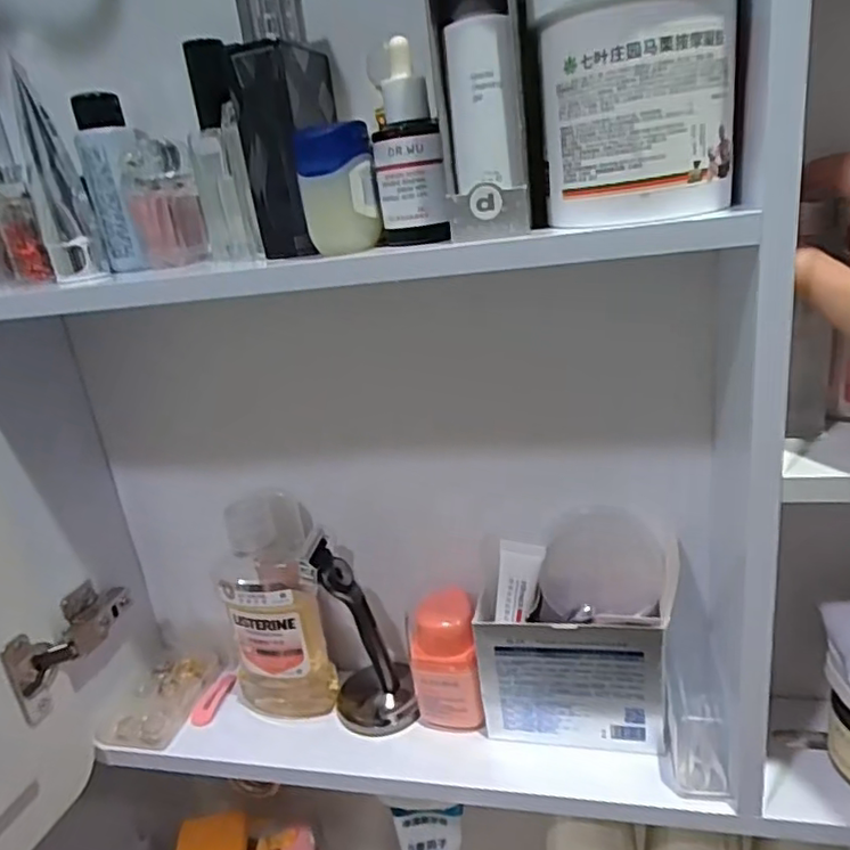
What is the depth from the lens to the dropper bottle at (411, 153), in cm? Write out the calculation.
Edge pixels: (395, 35), (415, 244)
True size parallel to the image plane ~ 10.6 cm
Size in pixels = sqrt((415 - 395)**2 + (244 - 35)**2) = 210 px
Focal length ~ 660 px
Depth = focal length * true size / size in pixels = 660 * 10.6 / 210 = 33.3 cm
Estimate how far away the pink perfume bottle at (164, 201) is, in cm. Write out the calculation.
Edge pixels: (144, 134), (178, 267)
True size parallel to the image plane ~ 8.3 cm
Size in pixels = sqrt((178 - 144)**2 + (267 - 134)**2) = 137 px
Depth = focal length * true size / size in pixels = 660 * 8.3 / 137 = 40.0 cm
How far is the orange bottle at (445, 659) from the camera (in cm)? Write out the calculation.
Edge pixels: (439, 590), (454, 731)
True size parallel to the image plane ~ 10.2 cm
Size in pixels = sqrt((454 - 439)**2 + (731 - 590)**2) = 142 px
Depth = focal length * true size / size in pixels = 660 * 10.2 / 142 = 47.4 cm
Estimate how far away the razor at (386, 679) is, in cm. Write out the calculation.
Edge pixels: (322, 533), (361, 734)
True size parallel to the image plane ~ 15.3 cm
Size in pixels = sqrt((361 - 322)**2 + (734 - 533)**2) = 205 px
Depth = focal length * true size / size in pixels = 660 * 15.3 / 205 = 49.3 cm
